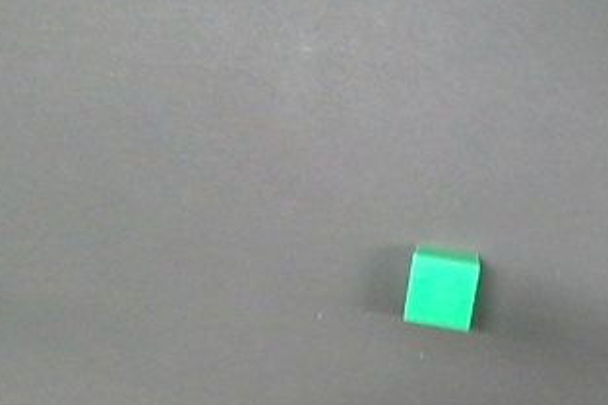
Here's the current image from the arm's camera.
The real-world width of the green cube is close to 35 millimetres.
